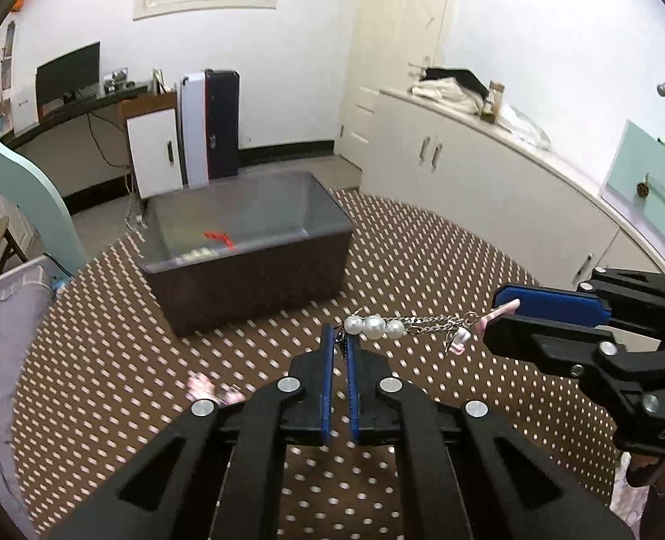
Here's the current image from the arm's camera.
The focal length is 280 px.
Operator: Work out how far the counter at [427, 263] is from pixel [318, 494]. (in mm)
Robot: 224 mm
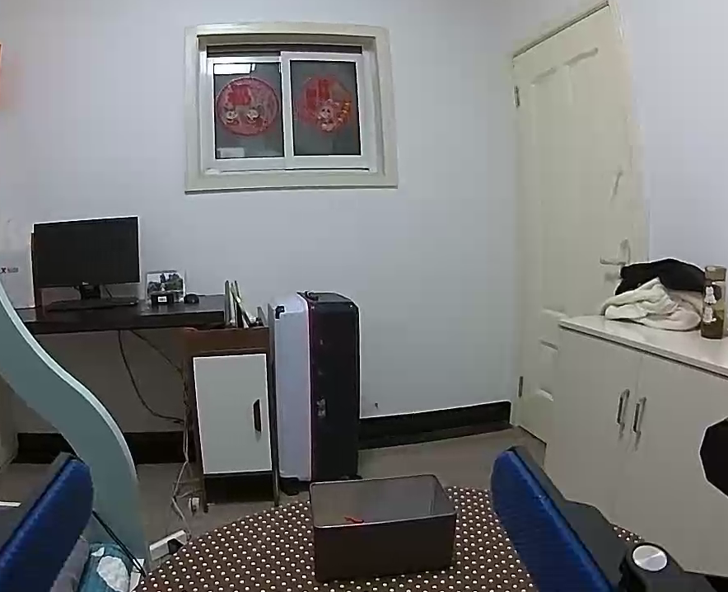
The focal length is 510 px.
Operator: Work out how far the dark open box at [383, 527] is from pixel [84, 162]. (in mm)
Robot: 2253 mm
